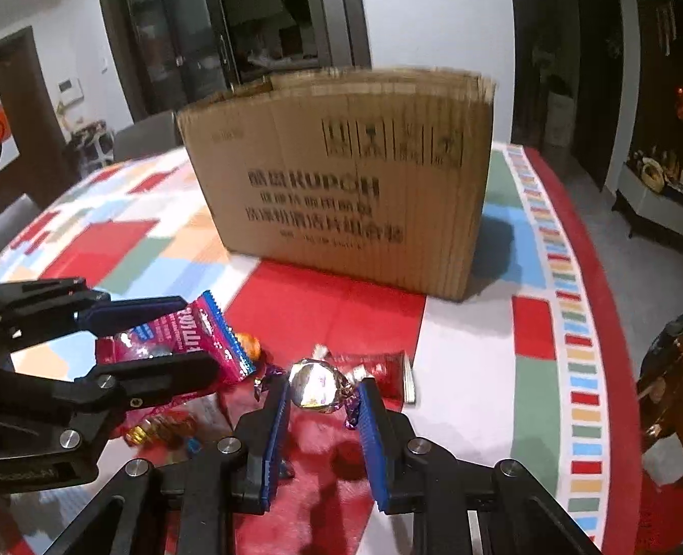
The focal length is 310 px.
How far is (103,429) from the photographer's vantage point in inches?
2.72

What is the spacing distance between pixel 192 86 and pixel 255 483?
2011mm

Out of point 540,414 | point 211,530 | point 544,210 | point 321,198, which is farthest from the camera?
point 544,210

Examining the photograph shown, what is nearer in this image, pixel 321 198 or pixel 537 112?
pixel 321 198

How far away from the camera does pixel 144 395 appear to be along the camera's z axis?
0.089 meters

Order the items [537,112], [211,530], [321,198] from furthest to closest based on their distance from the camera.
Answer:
[537,112]
[321,198]
[211,530]

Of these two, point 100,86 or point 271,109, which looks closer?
point 271,109

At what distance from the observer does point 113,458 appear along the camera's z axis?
0.151m

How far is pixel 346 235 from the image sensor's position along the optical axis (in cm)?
22.8

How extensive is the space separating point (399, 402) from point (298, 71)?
3623 mm

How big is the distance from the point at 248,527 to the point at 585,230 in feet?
1.354

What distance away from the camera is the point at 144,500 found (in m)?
0.048

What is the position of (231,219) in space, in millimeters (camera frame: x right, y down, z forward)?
(-99, -54, 269)

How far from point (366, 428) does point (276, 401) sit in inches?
1.27

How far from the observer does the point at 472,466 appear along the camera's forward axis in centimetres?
6.8

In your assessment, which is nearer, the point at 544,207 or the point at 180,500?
the point at 180,500

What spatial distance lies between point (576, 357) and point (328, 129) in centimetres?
23.1

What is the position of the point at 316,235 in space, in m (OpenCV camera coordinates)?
(-0.019, -0.032, 0.241)

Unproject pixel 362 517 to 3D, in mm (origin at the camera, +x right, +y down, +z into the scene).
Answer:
(13, 124, 128)

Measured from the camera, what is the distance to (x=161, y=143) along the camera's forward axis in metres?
0.788

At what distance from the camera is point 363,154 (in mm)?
176

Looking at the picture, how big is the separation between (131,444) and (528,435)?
0.262 metres

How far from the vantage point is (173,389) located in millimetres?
99
